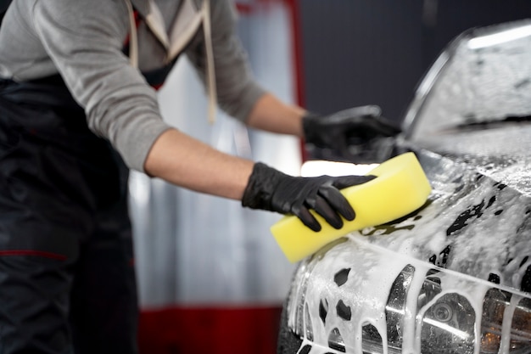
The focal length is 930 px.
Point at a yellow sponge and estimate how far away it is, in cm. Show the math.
Position in the image: (366, 204)
Edge pixels: (281, 248), (425, 175)
Size in the image = sqrt((425 - 281)**2 + (248 - 175)**2) = 161 px
True size ~ 21.8 cm
Depth = focal length * true size / size in the image = 930 * 21.8 / 161 = 125.9 cm
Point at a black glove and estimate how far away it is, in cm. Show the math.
Position in the image: (301, 194)
Edge pixels: (245, 189), (347, 201)
Size in the image = sqrt((347 - 245)**2 + (201 - 189)**2) = 103 px
True size ~ 14.4 cm
Depth = focal length * true size / size in the image = 930 * 14.4 / 103 = 130.0 cm
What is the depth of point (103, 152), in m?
1.64
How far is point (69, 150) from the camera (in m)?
1.58
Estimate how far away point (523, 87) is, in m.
1.69
